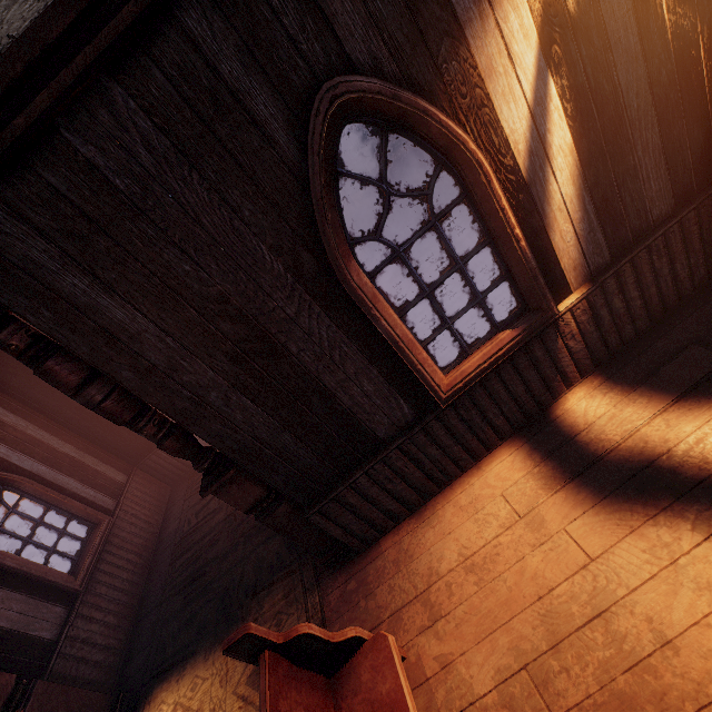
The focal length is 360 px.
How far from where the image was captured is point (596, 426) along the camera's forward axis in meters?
2.94

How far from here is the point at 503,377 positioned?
9.95 ft

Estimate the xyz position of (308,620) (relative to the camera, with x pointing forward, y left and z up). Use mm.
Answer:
(3357, 446, -2492)

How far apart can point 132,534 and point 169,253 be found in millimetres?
5914

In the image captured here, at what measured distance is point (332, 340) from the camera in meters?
2.54

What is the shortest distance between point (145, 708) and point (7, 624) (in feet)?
6.04

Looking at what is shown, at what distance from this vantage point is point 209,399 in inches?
98.0

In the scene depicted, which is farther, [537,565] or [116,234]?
[537,565]

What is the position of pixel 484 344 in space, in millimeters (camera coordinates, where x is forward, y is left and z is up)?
(2881, -1040, 95)

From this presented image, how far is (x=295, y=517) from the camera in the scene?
3.18 metres

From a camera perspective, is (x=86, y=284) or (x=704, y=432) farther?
(x=704, y=432)

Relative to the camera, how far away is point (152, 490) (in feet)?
22.7

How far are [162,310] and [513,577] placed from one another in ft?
9.94

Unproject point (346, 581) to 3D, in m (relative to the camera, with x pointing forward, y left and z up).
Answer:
(3.42, 0.09, -2.16)

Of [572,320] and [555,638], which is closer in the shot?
[555,638]

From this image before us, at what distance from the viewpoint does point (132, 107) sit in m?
1.75

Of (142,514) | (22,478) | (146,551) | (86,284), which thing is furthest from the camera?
(142,514)

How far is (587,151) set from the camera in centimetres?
243

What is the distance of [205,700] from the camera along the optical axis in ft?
11.3

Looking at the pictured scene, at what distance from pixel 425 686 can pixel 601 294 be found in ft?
10.6

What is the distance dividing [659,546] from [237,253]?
10.4ft

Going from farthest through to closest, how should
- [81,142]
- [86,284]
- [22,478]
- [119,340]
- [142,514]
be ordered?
[142,514]
[22,478]
[119,340]
[86,284]
[81,142]

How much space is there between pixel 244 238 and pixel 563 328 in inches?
102
